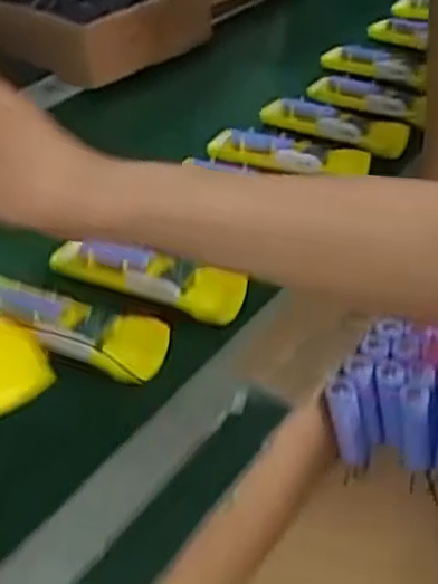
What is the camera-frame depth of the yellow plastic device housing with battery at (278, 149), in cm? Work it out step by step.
Edge pixels: (208, 142), (369, 167)
True size across the view ~ 15.7 cm
Apparent size = sqrt((369 - 208)**2 + (167 - 142)**2) = 163 px
Focal length ~ 800 px
Depth = focal length * true size / apparent size = 800 * 15.7 / 163 = 77.1 cm
